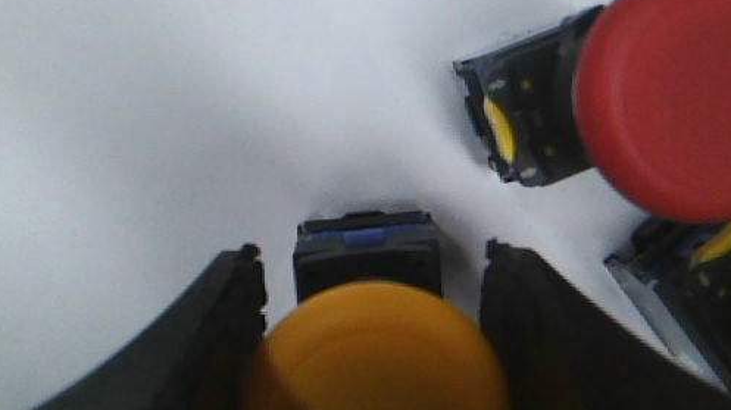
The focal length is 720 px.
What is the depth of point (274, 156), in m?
0.173
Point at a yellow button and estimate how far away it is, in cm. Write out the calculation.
Pixel: (377, 400)
Edges: (243, 400), (508, 400)
Size in the image = 508 - 243 = 265 px
True size: about 3.6 cm
Distance from the camera = focal length * true size / size in the image = 720 * 3.6 / 265 = 9.8 cm
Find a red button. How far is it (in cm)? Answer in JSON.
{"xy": [700, 96], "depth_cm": 10.4}
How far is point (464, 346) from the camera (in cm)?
9.9
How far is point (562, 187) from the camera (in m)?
0.183
